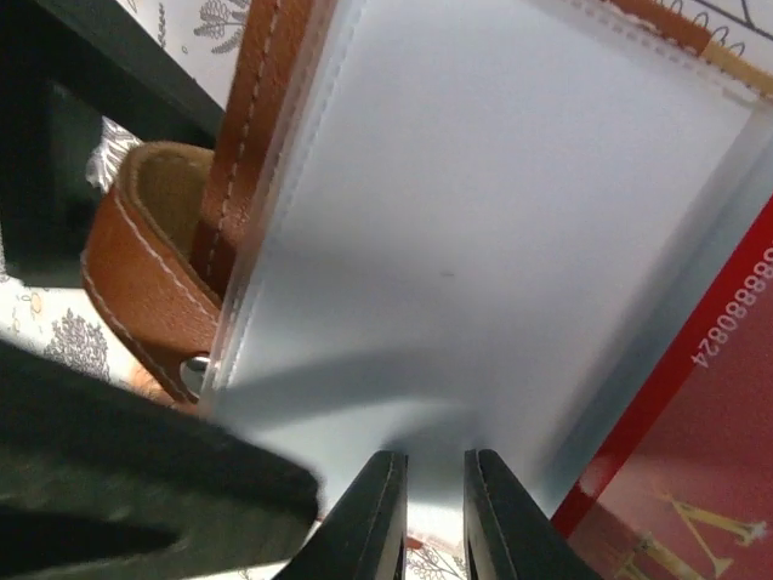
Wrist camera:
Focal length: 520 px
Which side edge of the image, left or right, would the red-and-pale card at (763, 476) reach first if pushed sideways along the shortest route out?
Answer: Right.
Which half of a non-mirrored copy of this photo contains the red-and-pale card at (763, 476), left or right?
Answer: Right.
